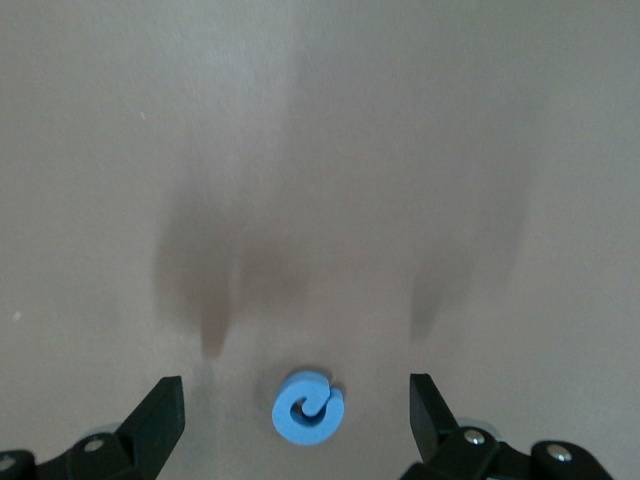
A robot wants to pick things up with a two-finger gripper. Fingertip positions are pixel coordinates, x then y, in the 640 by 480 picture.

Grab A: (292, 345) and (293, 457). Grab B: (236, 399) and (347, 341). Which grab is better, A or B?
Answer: A

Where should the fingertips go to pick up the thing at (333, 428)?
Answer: [[250, 408], [364, 395]]

